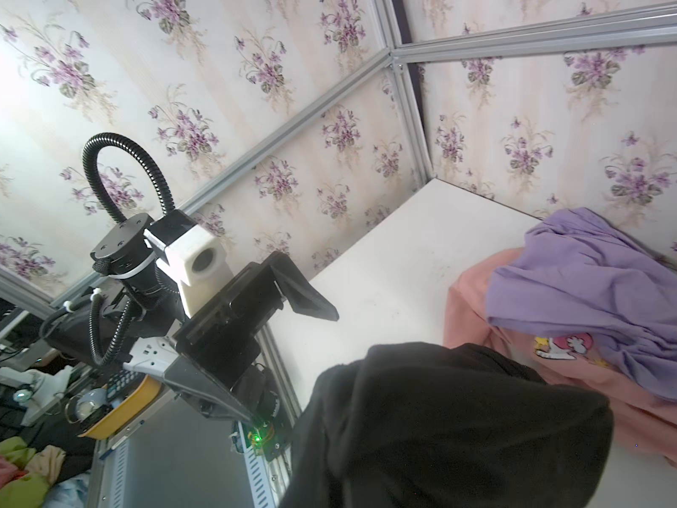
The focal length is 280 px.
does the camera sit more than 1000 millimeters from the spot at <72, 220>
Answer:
No.
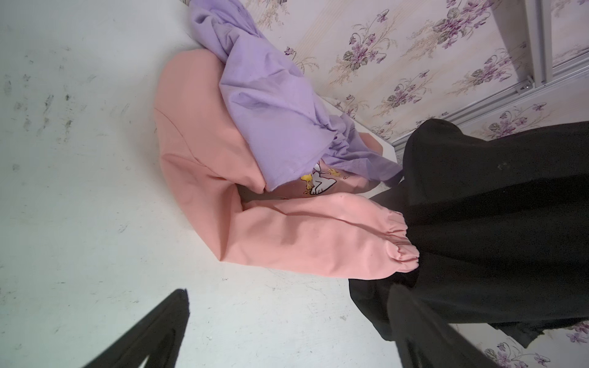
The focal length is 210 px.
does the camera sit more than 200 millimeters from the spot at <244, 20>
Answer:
Yes.
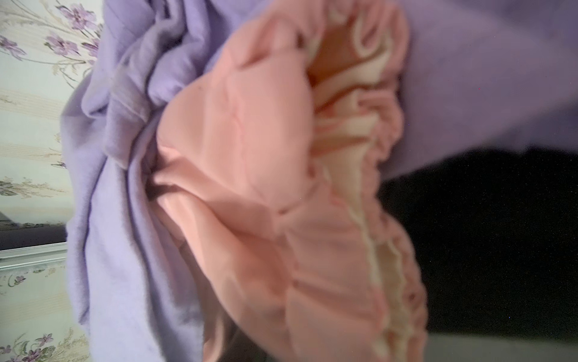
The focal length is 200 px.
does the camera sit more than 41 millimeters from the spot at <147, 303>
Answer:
Yes.
